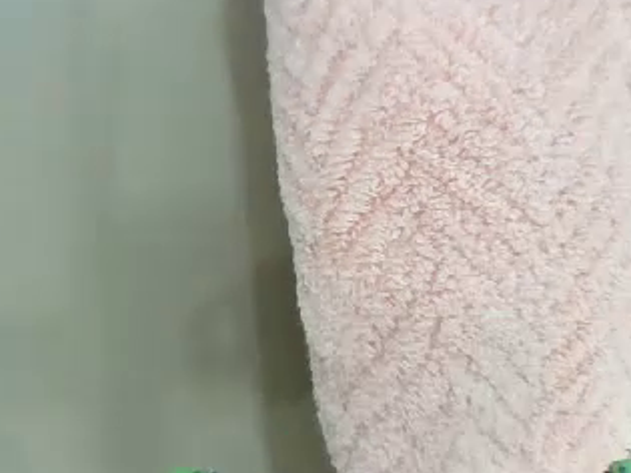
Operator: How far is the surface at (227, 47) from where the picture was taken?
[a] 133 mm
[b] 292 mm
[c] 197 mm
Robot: [c] 197 mm
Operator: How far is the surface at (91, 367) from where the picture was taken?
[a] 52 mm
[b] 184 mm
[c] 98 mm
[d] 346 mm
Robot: [b] 184 mm
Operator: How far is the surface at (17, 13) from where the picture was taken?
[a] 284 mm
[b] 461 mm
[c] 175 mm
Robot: [c] 175 mm
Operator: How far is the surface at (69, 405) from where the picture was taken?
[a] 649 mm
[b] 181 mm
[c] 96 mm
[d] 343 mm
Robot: [b] 181 mm
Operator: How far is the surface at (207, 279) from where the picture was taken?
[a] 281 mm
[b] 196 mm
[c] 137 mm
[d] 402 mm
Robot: [b] 196 mm
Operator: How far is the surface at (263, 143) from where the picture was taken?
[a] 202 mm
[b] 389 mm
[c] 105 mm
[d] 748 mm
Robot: [a] 202 mm
